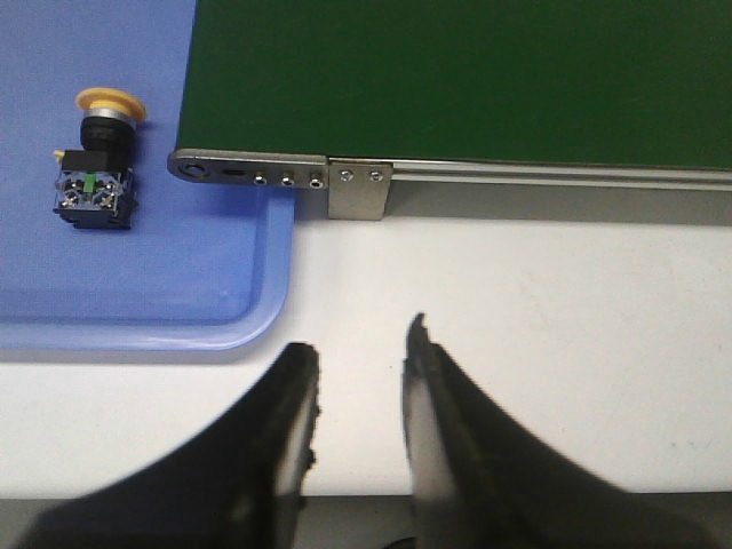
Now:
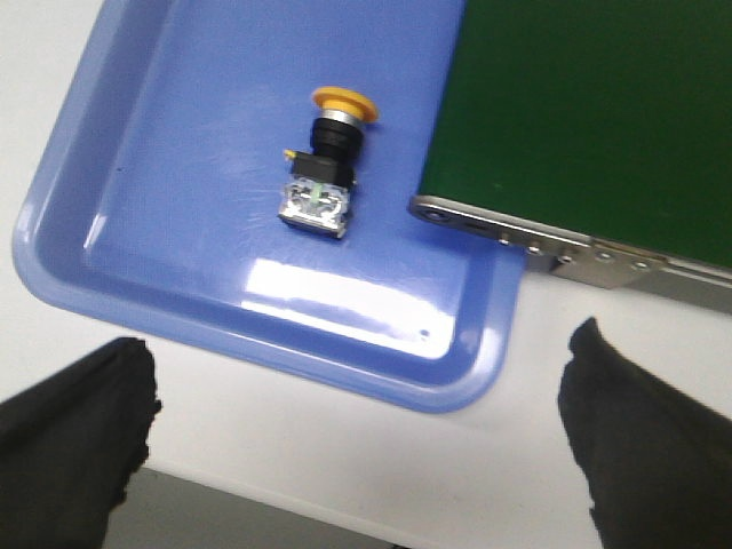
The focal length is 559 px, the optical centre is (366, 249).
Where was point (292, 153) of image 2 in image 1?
[61, 153]
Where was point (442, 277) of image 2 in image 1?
[232, 242]
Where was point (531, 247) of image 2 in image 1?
[284, 179]
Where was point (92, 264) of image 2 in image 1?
out of view
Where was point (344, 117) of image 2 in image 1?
[110, 113]
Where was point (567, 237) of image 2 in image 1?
[307, 160]
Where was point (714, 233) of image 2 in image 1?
[422, 137]
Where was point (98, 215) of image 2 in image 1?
out of view
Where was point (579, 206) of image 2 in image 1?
[312, 136]
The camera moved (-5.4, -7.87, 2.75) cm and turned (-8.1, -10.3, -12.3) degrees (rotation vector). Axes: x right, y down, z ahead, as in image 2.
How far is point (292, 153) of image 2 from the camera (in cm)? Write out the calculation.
Match in image 1: (61, 153)
Lens distortion: small
With the camera's turn undone = (61, 153) rotated by (8.1, 10.3, 12.3) degrees = (205, 29)
Parallax in y = 29 - 153 = -124 px
Pixels from centre = 29 - 249 = -220 px
Depth = (focal length * move down - pixels from centre * move ahead) / parallax = (559 * (-7.87) - (-220) * 2.75) / (-124) = (-4399.33 - (-605)) / (-124) = -3794.33 / (-124) = 30.6 cm
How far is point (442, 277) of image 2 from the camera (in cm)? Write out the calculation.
Match in image 1: (232, 242)
Lens distortion: small
With the camera's turn undone = (232, 242) rotated by (8.1, 10.3, 12.3) degrees = (346, 146)
Parallax in y = 146 - 277 = -131 px
Pixels from centre = 146 - 249 = -103 px
Depth = (focal length * move down - pixels from centre * move ahead) / parallax = (559 * (-7.87) - (-103) * 2.75) / (-131) = (-4399.33 - (-283.25)) / (-131) = -4116.08 / (-131) = 31.4 cm
